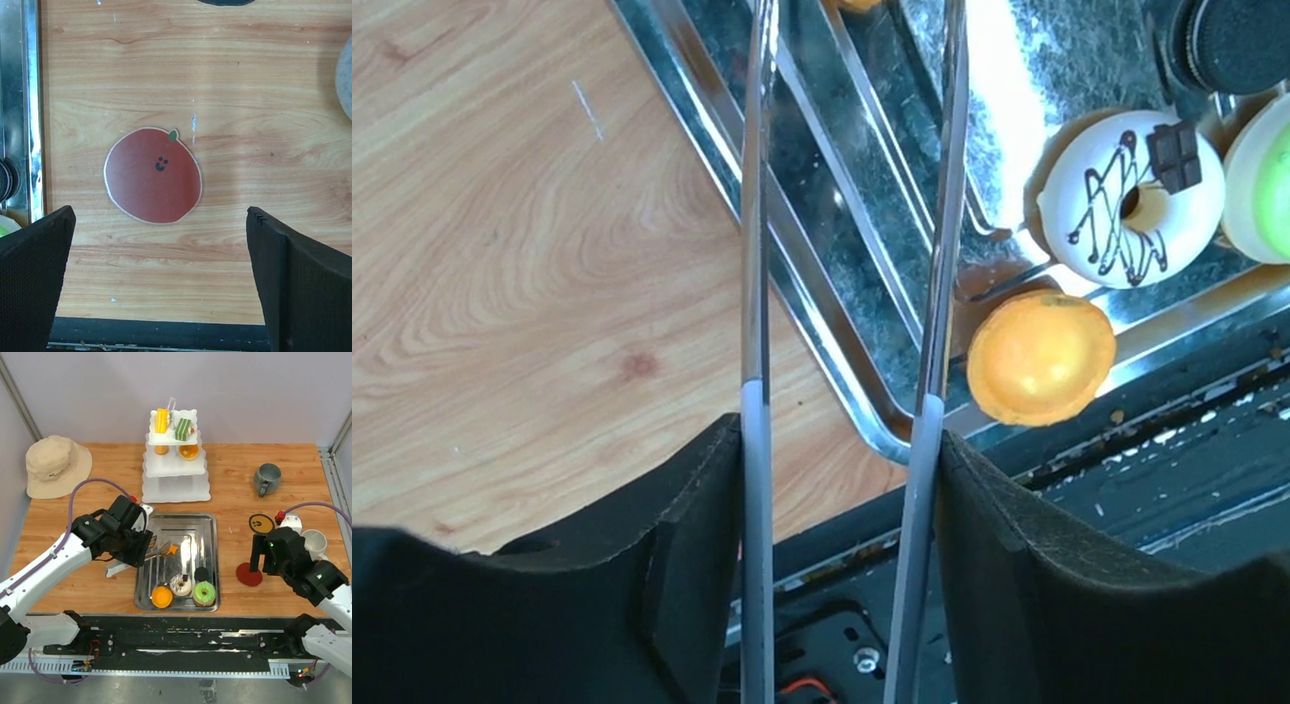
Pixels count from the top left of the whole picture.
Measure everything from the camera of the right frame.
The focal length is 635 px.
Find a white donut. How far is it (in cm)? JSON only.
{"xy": [1130, 218], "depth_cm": 25.4}
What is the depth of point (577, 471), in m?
0.295
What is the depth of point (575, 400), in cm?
28.0
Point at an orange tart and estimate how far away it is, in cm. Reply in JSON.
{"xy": [1041, 355], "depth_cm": 25.8}
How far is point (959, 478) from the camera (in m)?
0.111
